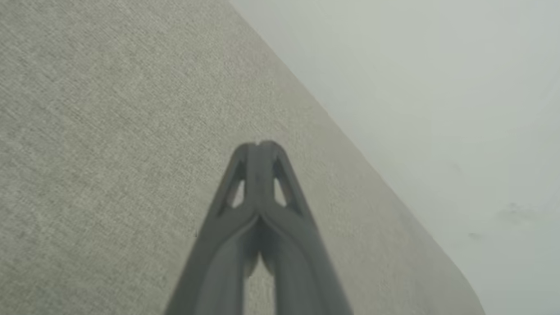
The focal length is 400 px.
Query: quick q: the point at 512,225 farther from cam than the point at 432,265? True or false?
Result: True
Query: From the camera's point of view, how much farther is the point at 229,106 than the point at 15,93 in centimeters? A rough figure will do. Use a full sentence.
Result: The additional distance from the camera to the point at 229,106, beyond the point at 15,93, is 13 centimetres.
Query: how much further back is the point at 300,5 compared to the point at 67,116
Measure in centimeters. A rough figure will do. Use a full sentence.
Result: The depth of the point at 300,5 exceeds that of the point at 67,116 by 41 centimetres.
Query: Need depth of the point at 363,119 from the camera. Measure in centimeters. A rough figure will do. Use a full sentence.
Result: The z-distance from the camera to the point at 363,119 is 73 centimetres.
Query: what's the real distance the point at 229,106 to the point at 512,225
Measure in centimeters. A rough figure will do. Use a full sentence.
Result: Measured in 3D, the distance from the point at 229,106 to the point at 512,225 is 81 centimetres.
